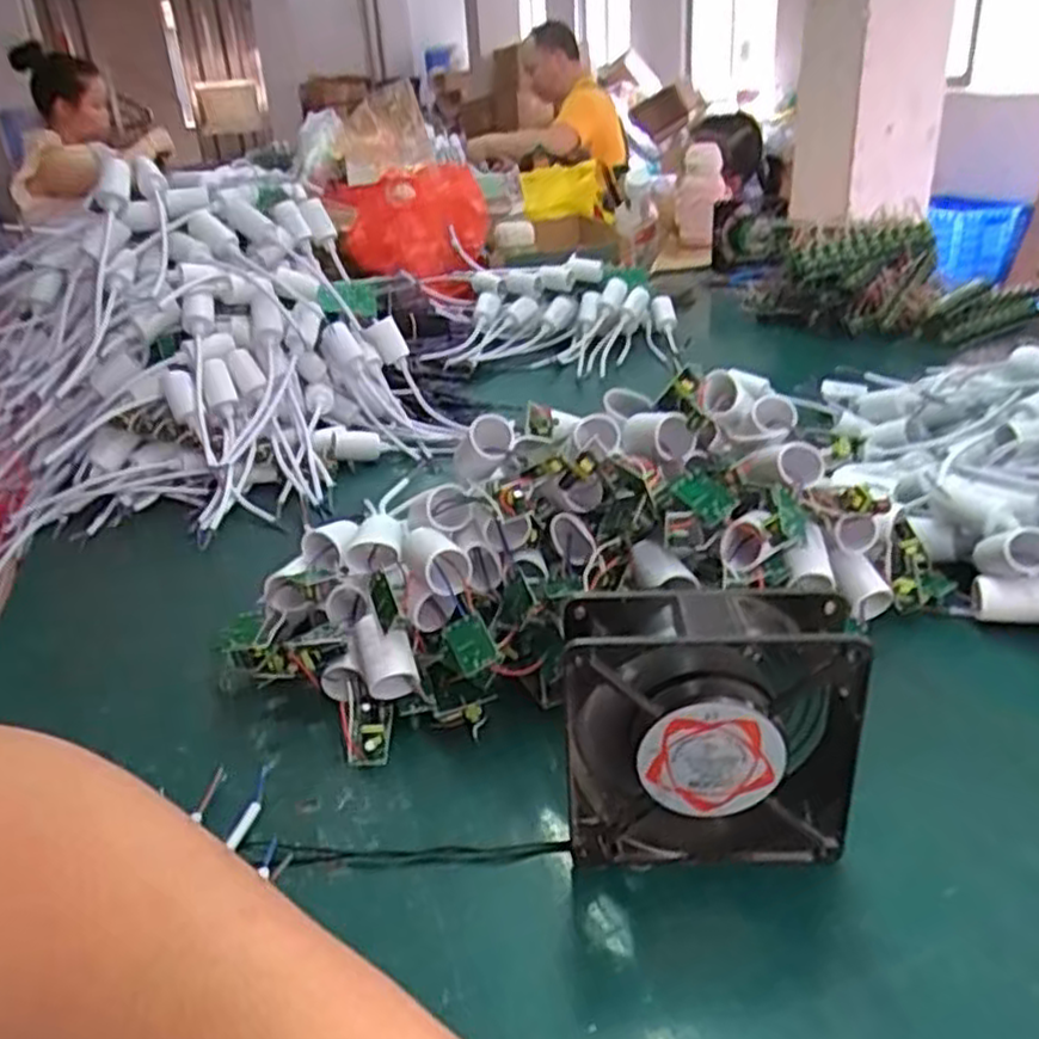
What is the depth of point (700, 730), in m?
0.352
